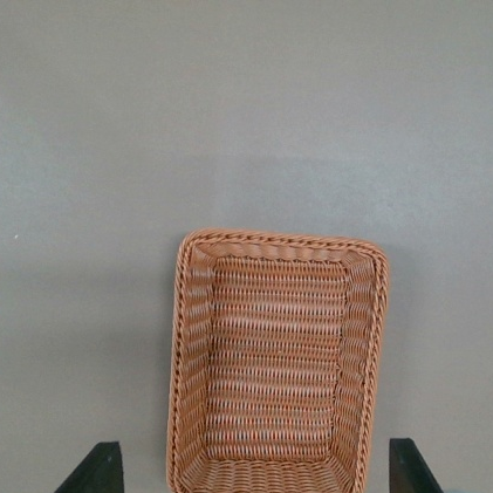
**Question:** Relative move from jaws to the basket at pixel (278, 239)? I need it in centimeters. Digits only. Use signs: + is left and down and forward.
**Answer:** -0.5, -6.7, 37.0

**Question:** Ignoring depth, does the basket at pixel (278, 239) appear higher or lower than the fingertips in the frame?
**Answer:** higher

